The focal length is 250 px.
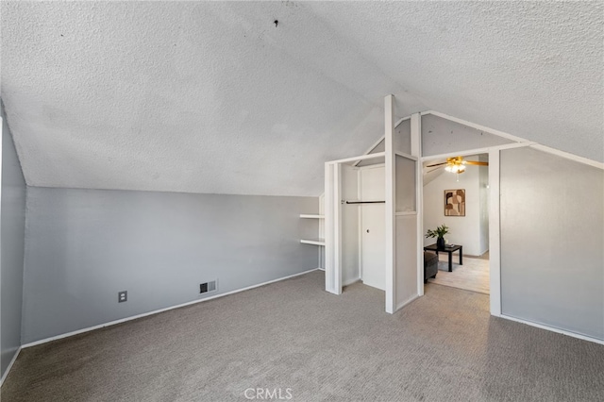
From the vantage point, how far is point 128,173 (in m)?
2.49

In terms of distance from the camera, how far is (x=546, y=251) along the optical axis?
97.9 inches

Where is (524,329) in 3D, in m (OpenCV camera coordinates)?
(2.20, 1.27, 2.47)

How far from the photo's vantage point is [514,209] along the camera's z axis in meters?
2.68

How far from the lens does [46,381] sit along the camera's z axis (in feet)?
5.69

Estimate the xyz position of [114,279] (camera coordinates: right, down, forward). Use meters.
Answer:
(-1.93, 0.81, 2.58)

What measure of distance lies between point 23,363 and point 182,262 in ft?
4.62

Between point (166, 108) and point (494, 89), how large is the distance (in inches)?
90.1

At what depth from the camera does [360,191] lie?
4055 millimetres

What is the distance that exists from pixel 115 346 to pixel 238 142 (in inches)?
85.8

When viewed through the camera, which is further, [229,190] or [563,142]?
[229,190]

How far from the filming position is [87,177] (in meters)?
2.36

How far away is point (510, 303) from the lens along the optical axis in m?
2.70

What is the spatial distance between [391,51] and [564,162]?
85.5 inches

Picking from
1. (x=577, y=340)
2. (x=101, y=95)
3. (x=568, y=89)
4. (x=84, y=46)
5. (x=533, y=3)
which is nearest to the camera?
(x=533, y=3)

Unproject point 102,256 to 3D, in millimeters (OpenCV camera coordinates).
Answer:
(-2013, 557, 2516)

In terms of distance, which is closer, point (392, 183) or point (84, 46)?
point (84, 46)

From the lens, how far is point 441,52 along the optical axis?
50.5 inches

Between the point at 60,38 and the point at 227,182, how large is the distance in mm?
1990

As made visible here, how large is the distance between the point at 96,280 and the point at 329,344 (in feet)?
7.71

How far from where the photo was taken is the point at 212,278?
10.8 feet

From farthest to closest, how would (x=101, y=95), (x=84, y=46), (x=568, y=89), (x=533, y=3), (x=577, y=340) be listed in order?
(x=577, y=340)
(x=101, y=95)
(x=84, y=46)
(x=568, y=89)
(x=533, y=3)

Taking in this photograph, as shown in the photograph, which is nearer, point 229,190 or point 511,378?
point 511,378
